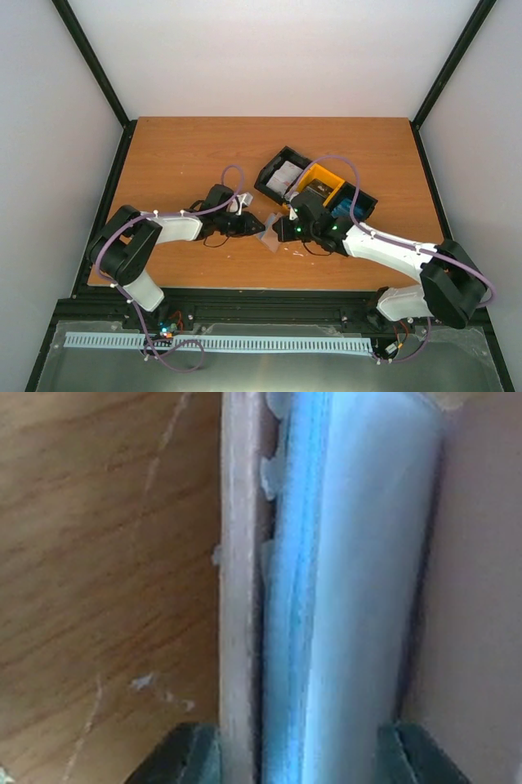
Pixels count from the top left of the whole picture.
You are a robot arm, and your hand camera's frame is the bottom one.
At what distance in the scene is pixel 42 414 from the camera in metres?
0.110

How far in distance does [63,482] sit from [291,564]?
3.8 centimetres

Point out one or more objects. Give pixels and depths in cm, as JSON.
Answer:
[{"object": "blue inner sleeves", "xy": [295, 668], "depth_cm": 10.4}]

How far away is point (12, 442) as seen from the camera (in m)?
0.107

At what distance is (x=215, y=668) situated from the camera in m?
0.142

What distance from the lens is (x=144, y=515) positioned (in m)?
0.126

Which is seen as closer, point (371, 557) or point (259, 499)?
point (259, 499)

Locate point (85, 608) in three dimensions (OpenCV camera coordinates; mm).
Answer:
(-28, 3, 120)

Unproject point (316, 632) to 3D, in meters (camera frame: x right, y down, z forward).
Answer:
(0.008, 0.006, 0.111)

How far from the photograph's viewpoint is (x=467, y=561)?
0.122 metres

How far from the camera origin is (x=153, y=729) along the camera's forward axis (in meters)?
0.133

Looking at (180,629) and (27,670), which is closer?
(27,670)

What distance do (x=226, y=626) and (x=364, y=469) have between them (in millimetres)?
38

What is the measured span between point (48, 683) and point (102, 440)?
1.51 inches

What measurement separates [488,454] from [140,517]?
0.193 feet

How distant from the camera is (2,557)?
0.109 metres

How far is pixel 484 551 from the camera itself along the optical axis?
0.387 ft
